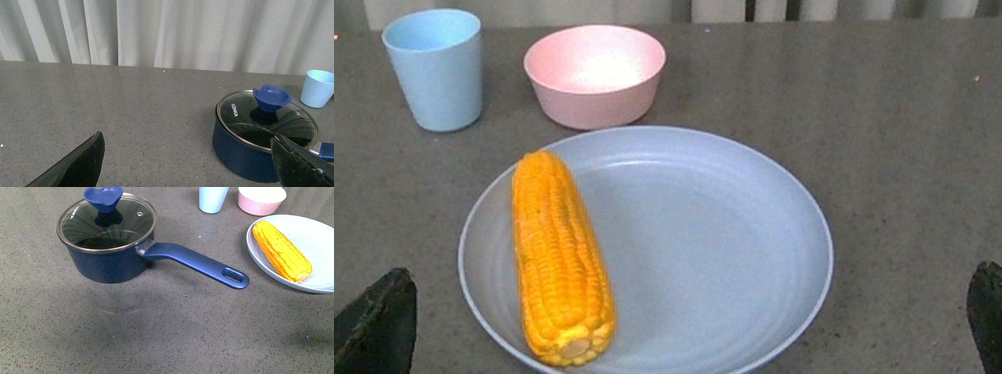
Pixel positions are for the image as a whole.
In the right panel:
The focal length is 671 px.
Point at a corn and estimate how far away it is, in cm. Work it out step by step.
Pixel: (559, 254)
Edge pixels: (514, 263), (600, 253)
Size in the image = sqrt((600 - 514)^2 + (263 - 253)^2) = 87 px
Real size: about 4.7 cm
Distance from the camera = focal length * real size / size in the image = 671 * 4.7 / 87 = 36.2 cm
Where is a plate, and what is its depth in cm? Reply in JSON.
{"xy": [718, 245], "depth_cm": 42.3}
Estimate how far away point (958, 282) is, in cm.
40.2
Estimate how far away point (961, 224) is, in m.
0.447
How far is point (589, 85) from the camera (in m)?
0.601
